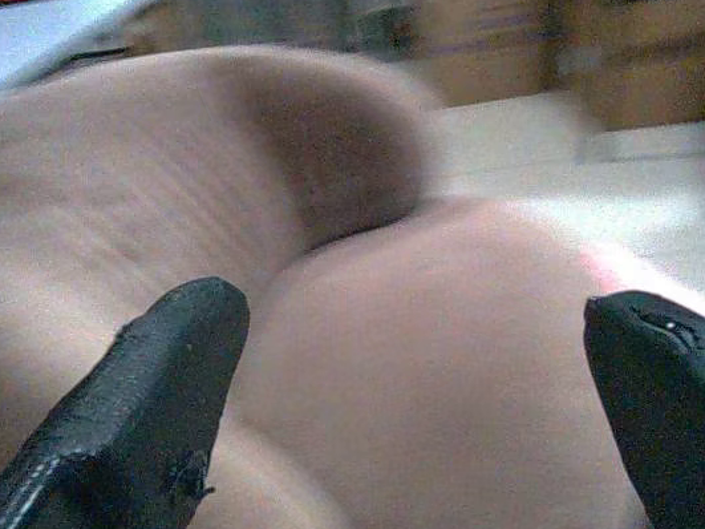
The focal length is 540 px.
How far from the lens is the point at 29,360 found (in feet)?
1.343

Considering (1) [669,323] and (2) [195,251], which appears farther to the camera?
(2) [195,251]

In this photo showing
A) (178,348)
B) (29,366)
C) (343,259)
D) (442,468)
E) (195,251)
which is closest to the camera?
(178,348)

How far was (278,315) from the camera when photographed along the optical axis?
0.799 m

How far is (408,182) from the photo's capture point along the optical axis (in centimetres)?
93.2

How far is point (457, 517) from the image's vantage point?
50.6 cm

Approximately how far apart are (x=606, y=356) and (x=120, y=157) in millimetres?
681

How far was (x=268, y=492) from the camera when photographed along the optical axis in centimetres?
42.0

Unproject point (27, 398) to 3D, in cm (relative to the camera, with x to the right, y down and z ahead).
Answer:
(-22.6, 9.3, 38.6)

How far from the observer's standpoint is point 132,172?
0.673m

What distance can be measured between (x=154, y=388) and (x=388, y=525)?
50.7cm

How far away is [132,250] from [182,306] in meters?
0.580

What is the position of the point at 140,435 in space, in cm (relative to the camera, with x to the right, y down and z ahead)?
(-2.5, 2.0, 6.4)

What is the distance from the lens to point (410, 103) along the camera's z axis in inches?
36.32

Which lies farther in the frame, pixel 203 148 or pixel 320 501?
pixel 203 148

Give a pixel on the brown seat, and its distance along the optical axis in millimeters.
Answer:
(446, 350), 650 millimeters

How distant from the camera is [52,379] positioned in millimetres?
402

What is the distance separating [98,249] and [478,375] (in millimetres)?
436
